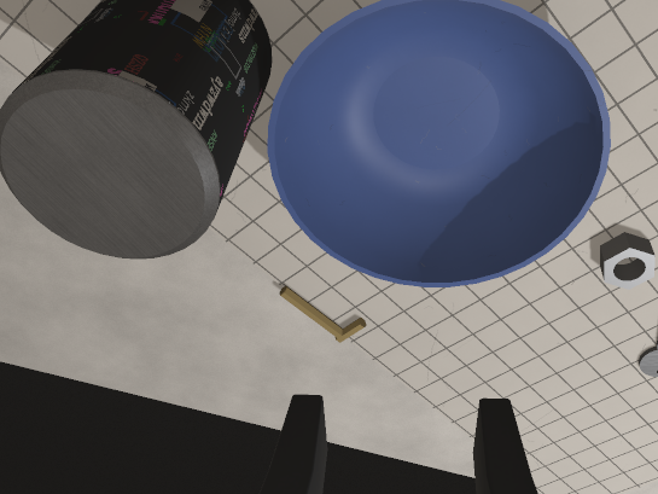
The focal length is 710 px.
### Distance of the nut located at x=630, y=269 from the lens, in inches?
approximately 14.5 in

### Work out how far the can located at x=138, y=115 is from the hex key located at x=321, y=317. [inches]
approximately 8.6 in

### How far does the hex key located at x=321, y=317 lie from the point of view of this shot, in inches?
approximately 16.5 in

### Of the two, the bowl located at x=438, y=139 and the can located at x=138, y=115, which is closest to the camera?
the can

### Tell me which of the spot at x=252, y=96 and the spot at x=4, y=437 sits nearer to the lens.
the spot at x=252, y=96

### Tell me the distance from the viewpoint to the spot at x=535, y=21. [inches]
approximately 10.0 in

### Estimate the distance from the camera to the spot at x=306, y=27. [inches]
approximately 12.3 in

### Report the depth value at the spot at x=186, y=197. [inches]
approximately 9.5 in

